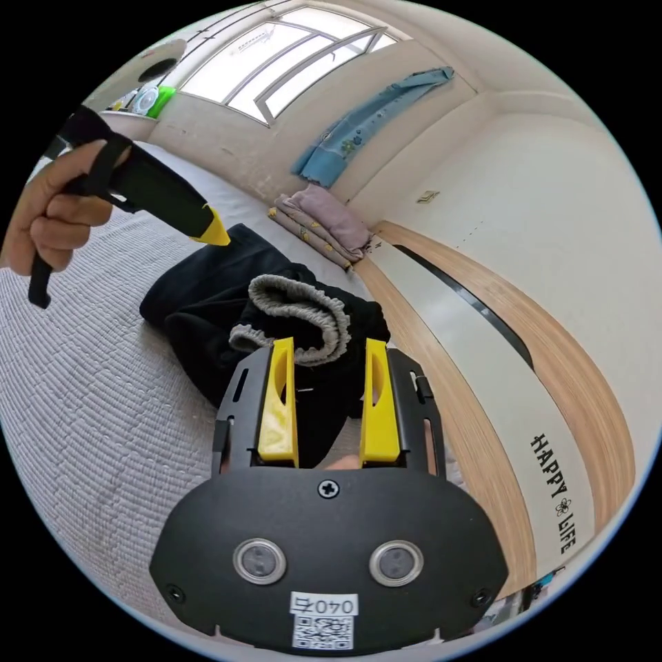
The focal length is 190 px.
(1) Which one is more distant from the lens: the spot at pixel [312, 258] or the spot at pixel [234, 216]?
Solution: spot at pixel [312, 258]
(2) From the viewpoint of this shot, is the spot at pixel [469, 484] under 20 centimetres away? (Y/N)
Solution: N
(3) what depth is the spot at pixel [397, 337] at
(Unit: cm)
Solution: 88.7
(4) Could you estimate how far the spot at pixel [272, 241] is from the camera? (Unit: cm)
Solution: 97.3
